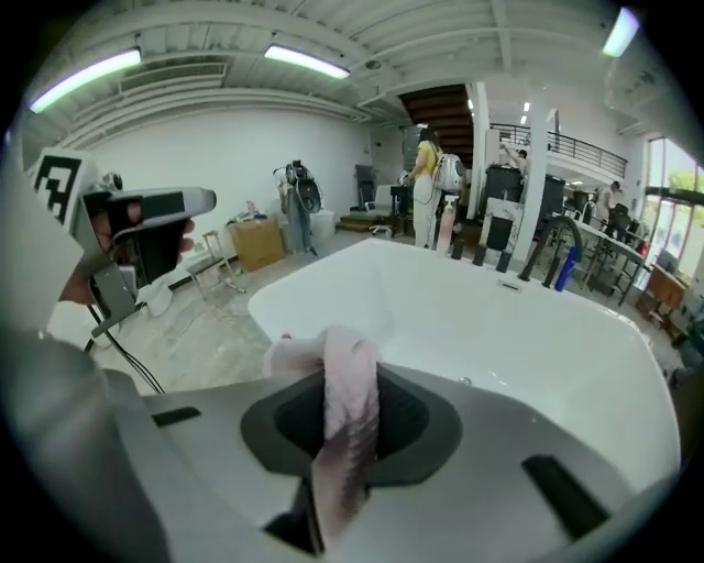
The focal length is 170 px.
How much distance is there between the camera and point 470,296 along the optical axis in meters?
0.634

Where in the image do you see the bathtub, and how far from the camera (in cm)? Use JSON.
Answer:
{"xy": [484, 320], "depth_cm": 60.9}

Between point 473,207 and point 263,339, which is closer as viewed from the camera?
point 263,339

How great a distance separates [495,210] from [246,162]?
3.711m

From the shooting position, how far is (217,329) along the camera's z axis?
115.9cm

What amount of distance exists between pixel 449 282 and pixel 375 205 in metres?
2.962

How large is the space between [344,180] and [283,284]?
155.20 inches

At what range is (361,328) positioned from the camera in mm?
790

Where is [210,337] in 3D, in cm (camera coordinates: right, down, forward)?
(-121.6, 46.3, 108.0)

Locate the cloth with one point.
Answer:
(353, 423)

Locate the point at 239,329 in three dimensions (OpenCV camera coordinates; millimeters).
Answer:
(-967, 394, 1174)

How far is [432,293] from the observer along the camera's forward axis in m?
0.743

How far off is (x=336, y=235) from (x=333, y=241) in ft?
1.106

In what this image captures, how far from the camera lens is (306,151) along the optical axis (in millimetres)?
2709

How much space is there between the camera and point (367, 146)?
3744 mm

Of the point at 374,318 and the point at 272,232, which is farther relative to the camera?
the point at 272,232

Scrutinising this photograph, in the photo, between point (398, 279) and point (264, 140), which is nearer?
point (398, 279)

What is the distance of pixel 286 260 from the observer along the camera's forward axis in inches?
93.07

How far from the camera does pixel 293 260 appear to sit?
2354mm
